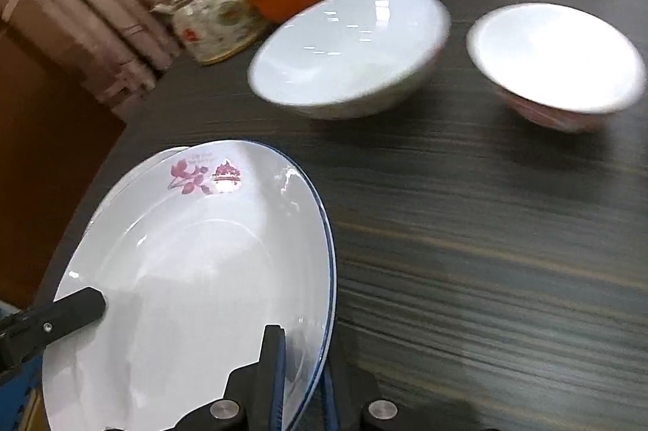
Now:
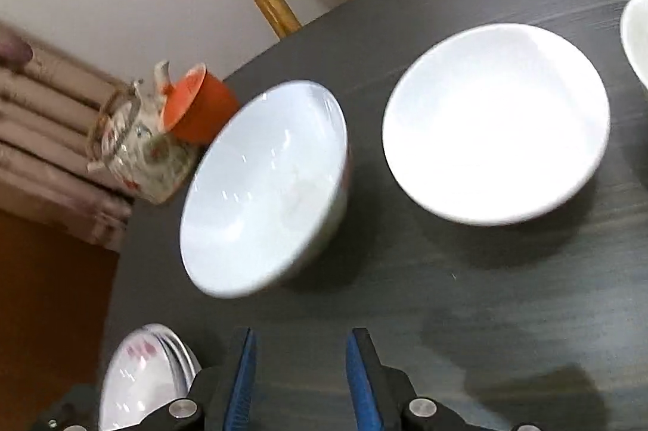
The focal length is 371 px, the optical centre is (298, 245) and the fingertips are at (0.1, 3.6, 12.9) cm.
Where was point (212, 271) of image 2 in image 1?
[280, 90]
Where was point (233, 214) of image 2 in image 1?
[308, 64]
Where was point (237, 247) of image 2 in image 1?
[302, 88]
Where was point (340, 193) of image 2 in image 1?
[416, 73]
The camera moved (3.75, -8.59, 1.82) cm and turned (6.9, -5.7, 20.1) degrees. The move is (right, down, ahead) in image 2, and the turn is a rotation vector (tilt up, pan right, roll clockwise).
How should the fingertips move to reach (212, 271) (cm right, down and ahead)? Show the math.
In image 1: (280, 90)
Lens distortion: too large to triangulate
Depth by eye ≈ 24.1 cm
Right of the camera = (x − centre x) × depth / focal length = (212 − 298) × 24.1 / 371 = -5.6 cm
Down from the camera = (y − centre y) × depth / focal length = (271 − 245) × 24.1 / 371 = 1.7 cm
From the fingertips = (right, down, depth) − fingertips = (-5.6, 1.7, 24.1) − (0.1, 3.6, 12.9) = (-5.7, -1.9, 11.2) cm
Between the fingers? no
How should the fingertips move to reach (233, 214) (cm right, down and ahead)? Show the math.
In image 1: (308, 64)
Lens distortion: too large to triangulate
Depth by eye ≈ 28.2 cm
Right of the camera = (x − centre x) × depth / focal length = (233 − 298) × 28.2 / 371 = -4.9 cm
Down from the camera = (y − centre y) × depth / focal length = (214 − 245) × 28.2 / 371 = -2.4 cm
From the fingertips = (right, down, depth) − fingertips = (-4.9, -2.4, 28.2) − (0.1, 3.6, 12.9) = (-5.0, -6.0, 15.3) cm
Between the fingers? no
